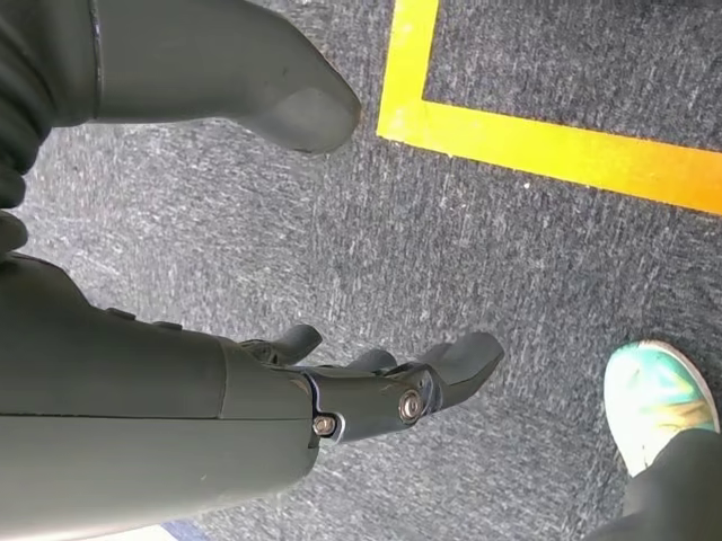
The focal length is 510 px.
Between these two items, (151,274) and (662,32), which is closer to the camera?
(662,32)

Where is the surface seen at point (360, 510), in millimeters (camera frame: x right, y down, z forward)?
(-1, 333, 701)

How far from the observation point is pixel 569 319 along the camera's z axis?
20.62 inches

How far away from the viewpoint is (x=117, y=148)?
2.729 ft

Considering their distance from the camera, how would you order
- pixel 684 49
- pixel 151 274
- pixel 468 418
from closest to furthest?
pixel 684 49, pixel 468 418, pixel 151 274

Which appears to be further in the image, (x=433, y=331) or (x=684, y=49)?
(x=433, y=331)

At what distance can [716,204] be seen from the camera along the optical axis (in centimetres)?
43.9

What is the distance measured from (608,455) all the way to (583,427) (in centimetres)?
3.7

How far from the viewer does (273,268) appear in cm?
70.4

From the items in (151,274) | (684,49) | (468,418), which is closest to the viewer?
(684,49)

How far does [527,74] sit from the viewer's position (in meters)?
0.504

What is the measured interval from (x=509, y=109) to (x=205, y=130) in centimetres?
43.4

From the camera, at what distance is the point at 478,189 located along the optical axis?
1.799 ft

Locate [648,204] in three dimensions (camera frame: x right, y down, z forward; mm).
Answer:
(270, -62, 468)

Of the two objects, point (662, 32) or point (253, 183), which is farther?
point (253, 183)

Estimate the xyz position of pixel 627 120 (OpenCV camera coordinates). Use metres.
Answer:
(0.249, -0.141, 0.464)

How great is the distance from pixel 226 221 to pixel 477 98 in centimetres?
39.3

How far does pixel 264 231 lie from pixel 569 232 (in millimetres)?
395

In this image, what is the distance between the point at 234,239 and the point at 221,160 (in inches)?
4.48

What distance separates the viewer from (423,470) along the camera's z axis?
64.3 cm

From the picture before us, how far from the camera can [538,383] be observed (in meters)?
0.551

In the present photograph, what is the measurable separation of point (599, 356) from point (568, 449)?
11.3cm

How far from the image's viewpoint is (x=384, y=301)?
0.626 meters
